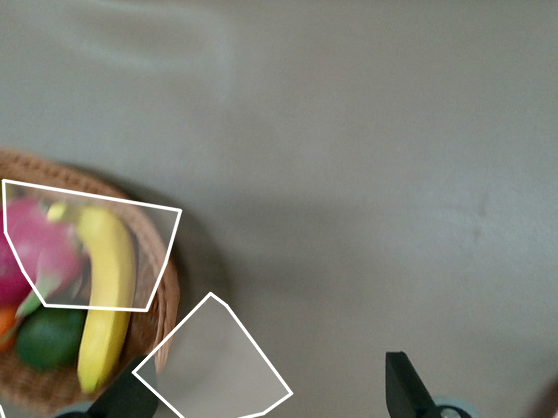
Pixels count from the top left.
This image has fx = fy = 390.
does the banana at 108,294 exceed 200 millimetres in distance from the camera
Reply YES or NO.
YES.

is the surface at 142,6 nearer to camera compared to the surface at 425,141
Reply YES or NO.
NO.

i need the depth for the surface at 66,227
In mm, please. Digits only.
384

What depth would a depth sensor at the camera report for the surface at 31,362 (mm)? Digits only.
411

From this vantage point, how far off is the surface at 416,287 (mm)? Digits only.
381

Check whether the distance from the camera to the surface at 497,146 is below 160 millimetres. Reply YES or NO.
NO.

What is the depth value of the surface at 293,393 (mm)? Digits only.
407

